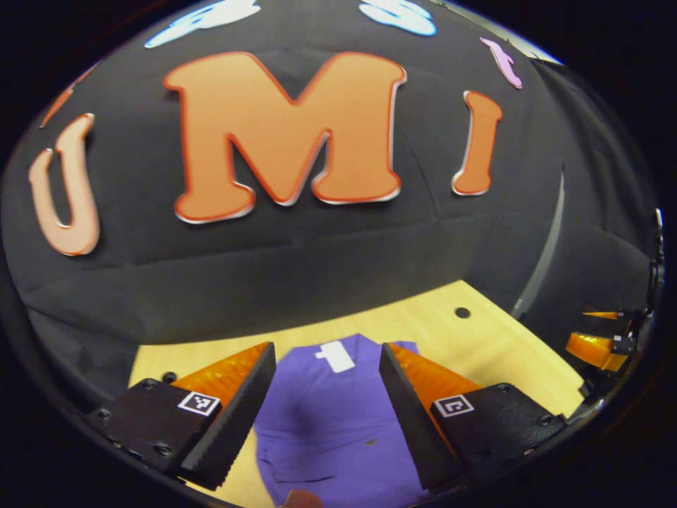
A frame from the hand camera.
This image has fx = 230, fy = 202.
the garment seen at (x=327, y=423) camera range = 32.3 centimetres.
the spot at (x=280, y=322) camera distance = 54.4 centimetres.
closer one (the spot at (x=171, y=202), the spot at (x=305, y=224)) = The spot at (x=171, y=202).
